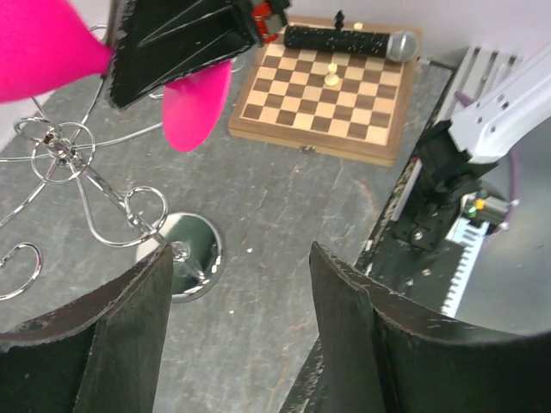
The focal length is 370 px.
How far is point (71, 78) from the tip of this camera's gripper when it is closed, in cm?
11.9

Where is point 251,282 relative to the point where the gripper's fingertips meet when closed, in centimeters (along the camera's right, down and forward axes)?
(-2.3, 9.7, 41.8)

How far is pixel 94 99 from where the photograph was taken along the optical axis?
2.407 ft

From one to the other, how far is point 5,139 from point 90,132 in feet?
0.670

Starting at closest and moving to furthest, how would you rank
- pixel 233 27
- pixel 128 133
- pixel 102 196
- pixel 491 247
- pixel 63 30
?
pixel 63 30
pixel 233 27
pixel 491 247
pixel 102 196
pixel 128 133

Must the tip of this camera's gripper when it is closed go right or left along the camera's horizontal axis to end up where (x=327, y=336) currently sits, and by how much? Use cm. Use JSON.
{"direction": "right", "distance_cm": 3.0}

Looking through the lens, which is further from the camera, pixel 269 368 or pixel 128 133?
pixel 128 133

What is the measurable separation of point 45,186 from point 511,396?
766 mm

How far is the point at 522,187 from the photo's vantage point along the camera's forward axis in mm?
594

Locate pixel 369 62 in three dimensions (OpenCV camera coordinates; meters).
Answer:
(0.168, -0.259, 0.683)

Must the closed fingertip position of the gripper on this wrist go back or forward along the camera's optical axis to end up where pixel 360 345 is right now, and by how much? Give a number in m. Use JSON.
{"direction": "back", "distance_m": 0.061}

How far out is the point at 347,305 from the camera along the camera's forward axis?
96mm

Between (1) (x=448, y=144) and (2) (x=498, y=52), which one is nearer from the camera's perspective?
(1) (x=448, y=144)

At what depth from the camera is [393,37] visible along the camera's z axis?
2.124 feet

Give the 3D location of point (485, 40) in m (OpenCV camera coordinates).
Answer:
(0.375, -0.298, 0.694)

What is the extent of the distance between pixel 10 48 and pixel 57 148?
17.0 cm

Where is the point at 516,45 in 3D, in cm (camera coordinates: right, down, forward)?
(41.8, -28.1, 67.9)

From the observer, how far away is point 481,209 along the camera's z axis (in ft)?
1.892

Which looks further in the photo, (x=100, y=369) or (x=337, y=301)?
(x=337, y=301)

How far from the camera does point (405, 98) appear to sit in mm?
650

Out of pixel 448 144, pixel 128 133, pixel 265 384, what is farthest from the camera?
pixel 128 133

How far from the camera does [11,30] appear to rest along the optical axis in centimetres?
13.1

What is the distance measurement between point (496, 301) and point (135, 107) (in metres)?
0.691

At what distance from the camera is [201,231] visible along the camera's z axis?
59.3 cm

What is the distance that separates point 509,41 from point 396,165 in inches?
12.10

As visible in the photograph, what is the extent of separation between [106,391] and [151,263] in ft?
0.159

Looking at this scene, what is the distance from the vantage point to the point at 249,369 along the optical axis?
518 mm
